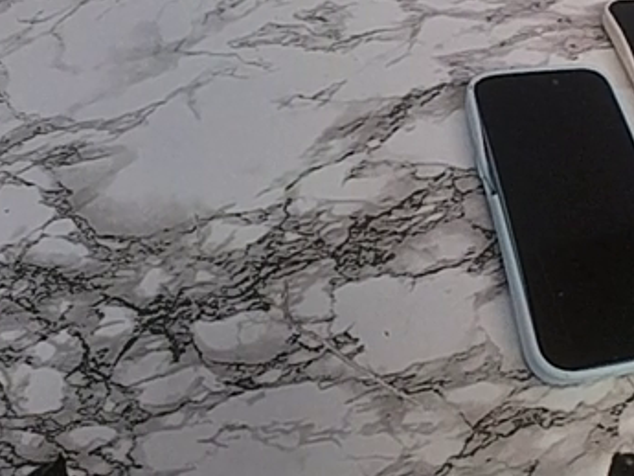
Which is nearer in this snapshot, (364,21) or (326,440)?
(326,440)

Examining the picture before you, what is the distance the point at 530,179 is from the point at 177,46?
0.687ft

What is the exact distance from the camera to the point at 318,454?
0.220 metres

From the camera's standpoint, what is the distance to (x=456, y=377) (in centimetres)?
22.8

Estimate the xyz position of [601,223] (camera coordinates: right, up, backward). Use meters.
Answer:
(0.117, 0.004, -0.238)

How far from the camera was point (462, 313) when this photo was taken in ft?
0.788

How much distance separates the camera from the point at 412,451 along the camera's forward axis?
0.216 meters

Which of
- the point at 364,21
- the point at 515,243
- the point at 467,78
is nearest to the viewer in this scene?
the point at 515,243

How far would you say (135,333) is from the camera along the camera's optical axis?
0.253 m

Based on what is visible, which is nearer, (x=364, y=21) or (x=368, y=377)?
(x=368, y=377)

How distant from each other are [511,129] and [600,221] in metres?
0.058

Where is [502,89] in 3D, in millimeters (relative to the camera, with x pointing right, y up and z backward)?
(87, 69, -276)

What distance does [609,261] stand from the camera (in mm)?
229

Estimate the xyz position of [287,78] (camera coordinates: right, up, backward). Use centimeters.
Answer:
(-1.5, 8.3, -31.5)

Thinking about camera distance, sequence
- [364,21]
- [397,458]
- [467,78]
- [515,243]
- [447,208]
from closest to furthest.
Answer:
[397,458] → [515,243] → [447,208] → [467,78] → [364,21]

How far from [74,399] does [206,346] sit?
0.062 metres

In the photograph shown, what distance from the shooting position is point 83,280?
0.881 ft

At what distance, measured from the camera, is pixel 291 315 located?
249 millimetres

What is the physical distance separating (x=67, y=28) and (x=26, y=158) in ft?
0.351

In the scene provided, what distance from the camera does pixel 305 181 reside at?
0.922 ft

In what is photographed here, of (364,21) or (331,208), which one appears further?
(364,21)

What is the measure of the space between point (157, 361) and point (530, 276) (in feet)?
0.500

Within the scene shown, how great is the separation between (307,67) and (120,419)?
0.197m
